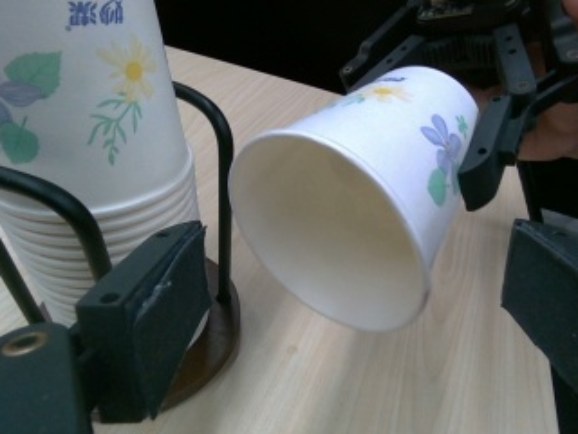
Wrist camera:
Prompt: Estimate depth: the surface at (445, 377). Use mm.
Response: 222 mm

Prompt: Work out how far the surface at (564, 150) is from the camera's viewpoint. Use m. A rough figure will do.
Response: 0.24 m

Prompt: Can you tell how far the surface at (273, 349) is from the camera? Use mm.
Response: 226 mm

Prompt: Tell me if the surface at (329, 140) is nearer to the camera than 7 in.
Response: yes

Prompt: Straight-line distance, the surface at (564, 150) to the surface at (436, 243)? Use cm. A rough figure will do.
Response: 20 cm

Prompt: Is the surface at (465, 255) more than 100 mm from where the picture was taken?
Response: yes

